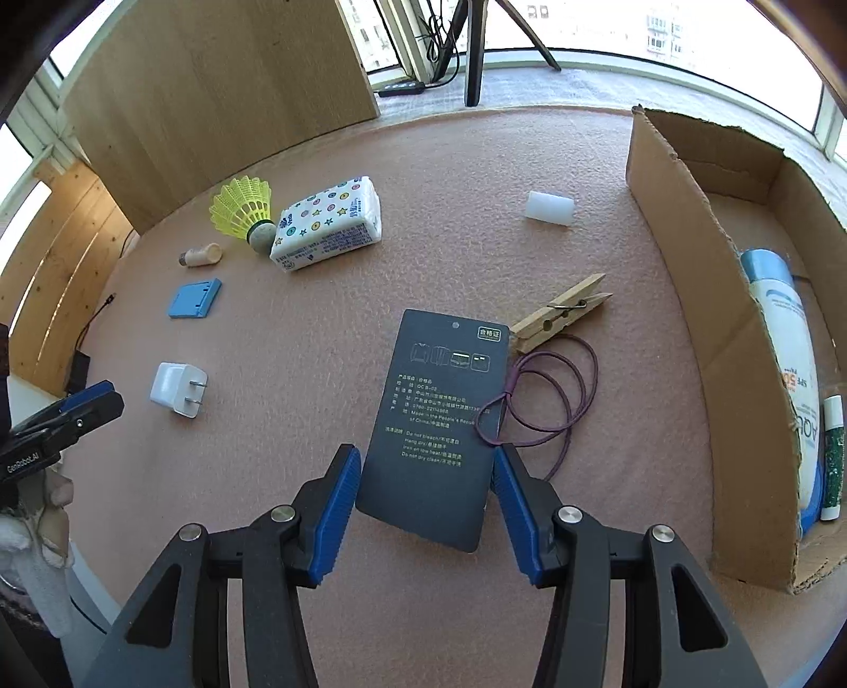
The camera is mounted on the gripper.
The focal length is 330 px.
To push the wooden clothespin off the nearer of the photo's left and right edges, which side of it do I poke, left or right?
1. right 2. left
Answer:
2. left
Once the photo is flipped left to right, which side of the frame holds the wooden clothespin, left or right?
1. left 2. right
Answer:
1. left
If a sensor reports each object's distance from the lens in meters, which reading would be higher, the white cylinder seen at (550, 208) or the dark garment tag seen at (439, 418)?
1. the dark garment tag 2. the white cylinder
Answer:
2. the white cylinder
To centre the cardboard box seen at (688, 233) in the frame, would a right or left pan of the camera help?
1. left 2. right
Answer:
2. right
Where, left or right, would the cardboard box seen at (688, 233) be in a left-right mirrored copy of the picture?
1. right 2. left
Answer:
2. left
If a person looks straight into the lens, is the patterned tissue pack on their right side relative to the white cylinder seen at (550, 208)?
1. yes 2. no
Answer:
1. yes
